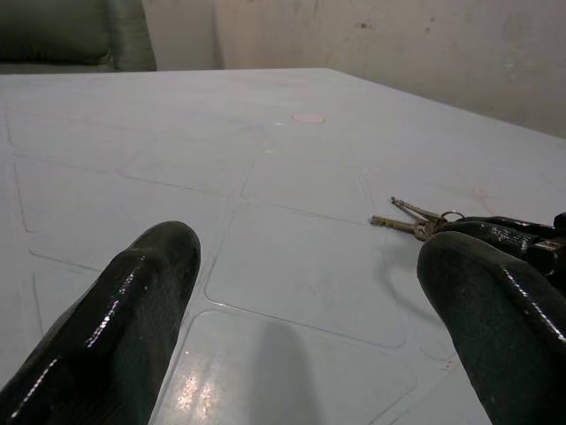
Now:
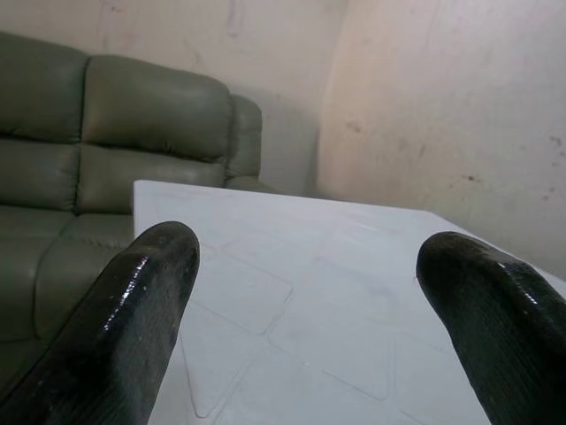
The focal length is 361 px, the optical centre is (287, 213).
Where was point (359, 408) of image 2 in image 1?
[196, 208]
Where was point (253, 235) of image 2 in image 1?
[118, 107]
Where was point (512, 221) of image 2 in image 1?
[403, 61]
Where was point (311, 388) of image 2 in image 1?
[150, 202]
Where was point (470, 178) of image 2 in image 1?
[363, 25]
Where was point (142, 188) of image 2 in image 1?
out of view
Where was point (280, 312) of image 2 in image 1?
[132, 158]
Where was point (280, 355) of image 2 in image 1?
[122, 186]
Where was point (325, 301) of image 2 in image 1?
[186, 144]
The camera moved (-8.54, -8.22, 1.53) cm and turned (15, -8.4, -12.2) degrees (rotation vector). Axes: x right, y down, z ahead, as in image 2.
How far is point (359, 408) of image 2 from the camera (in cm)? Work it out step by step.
Same point in image 1: (196, 208)
Lens distortion: small
With the camera's turn undone = (196, 208) rotated by (-15, 8.4, 12.2) degrees = (242, 289)
Shift in y = 289 - 408 = -119 px
Pixels from centre = 289 - 213 = 76 px
Depth = (focal length × move down - pixels from centre × move ahead) / shift = (361 × (-8.22) - 76 × 1.53) / (-119) = (-2967.42 - 116.28) / (-119) = -3083.7 / (-119) = 25.9 cm
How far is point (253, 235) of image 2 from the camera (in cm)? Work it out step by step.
Same point in image 1: (118, 107)
Lens distortion: small
With the camera's turn undone = (118, 107) rotated by (-15, 8.4, 12.2) degrees = (199, 182)
Shift in x = 199 - 253 = -54 px
Pixels from centre = 199 - 287 = -88 px
Depth = (focal length × move right - pixels from centre × move ahead) / shift = (361 × (-8.54) - (-88) × 1.53) / (-54) = (-3082.94 - (-134.64)) / (-54) = -2948.3 / (-54) = 54.6 cm
